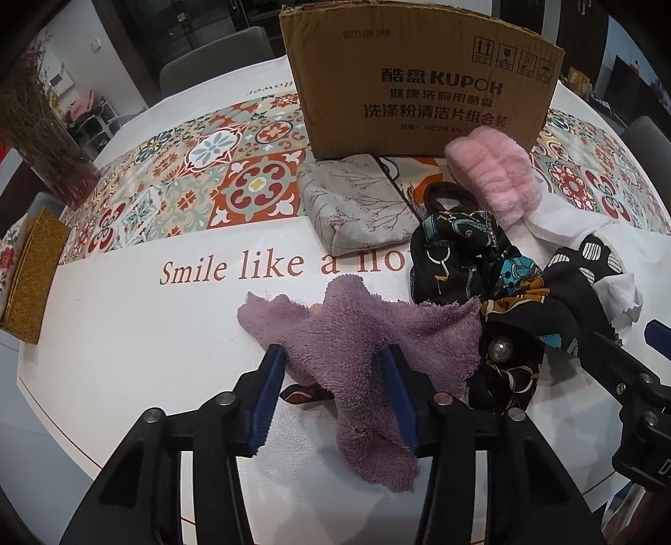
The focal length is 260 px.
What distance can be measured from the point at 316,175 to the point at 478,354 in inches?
6.82

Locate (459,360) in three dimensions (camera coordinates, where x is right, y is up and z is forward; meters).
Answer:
(0.072, -0.043, 0.130)

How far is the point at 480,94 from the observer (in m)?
0.14

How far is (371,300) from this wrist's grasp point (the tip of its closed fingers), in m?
0.04

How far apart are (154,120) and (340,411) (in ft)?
2.48

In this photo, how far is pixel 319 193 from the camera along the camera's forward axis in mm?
181

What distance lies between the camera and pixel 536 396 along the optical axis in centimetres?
12.6

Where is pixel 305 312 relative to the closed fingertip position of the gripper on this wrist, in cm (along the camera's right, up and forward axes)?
(-1.7, 1.8, 3.0)

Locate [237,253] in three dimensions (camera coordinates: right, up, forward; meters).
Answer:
(-0.081, 0.027, 0.208)

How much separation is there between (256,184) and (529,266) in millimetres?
248

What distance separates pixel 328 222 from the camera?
0.553ft

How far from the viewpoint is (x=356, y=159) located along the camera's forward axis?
0.716 feet

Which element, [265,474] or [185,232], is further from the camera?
[185,232]

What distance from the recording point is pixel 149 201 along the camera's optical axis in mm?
274

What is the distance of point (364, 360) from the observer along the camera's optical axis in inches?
4.08

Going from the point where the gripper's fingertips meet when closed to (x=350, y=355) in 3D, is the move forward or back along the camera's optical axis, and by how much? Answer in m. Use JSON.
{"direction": "back", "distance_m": 0.029}

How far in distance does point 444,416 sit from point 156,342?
8.84 inches

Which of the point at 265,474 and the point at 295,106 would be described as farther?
the point at 295,106

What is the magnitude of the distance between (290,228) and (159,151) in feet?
1.17

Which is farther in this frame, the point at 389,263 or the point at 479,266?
the point at 389,263

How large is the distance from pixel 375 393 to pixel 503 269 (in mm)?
106

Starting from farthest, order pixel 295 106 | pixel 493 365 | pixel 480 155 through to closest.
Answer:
pixel 295 106 > pixel 480 155 > pixel 493 365

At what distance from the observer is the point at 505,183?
0.494 feet

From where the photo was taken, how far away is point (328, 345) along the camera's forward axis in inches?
4.13

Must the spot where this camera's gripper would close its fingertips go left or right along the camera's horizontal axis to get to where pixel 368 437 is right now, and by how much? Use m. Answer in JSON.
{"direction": "right", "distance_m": 0.020}

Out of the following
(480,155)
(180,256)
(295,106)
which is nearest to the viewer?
(480,155)

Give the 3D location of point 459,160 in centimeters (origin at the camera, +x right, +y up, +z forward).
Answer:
(10.1, 9.9, 17.1)
